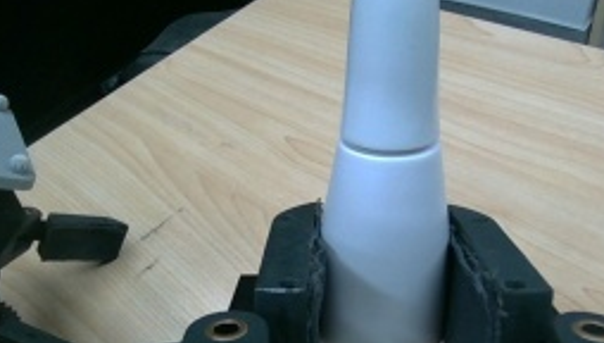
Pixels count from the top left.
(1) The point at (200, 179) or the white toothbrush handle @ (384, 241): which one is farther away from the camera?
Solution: the point at (200, 179)
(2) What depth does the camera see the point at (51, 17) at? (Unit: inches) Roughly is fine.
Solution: 50 in
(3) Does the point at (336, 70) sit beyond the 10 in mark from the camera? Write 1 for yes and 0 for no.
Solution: 1
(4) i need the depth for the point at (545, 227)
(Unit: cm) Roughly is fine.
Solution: 25 cm
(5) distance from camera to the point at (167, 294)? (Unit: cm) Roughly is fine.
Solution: 27 cm
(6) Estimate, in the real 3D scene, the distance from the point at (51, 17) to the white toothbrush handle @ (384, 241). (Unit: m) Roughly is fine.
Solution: 1.38 m
